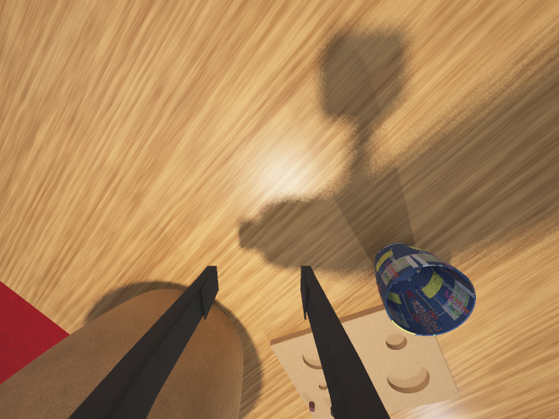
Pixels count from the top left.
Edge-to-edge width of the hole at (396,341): 2 cm
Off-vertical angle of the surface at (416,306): 9°
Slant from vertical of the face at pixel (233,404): 5°
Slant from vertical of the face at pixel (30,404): 0°
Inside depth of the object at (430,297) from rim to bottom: 6 cm
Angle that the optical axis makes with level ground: 74°
